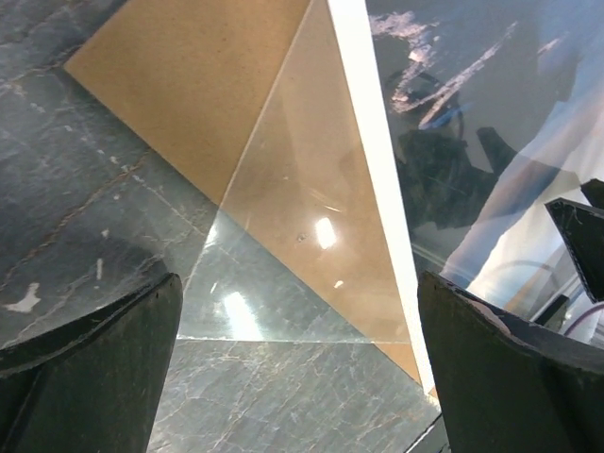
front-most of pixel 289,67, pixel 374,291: pixel 289,67
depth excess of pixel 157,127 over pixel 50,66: 2.0 cm
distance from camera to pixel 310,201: 17.7 cm
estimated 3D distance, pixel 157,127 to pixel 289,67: 5.1 cm
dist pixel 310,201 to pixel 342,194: 1.8 cm
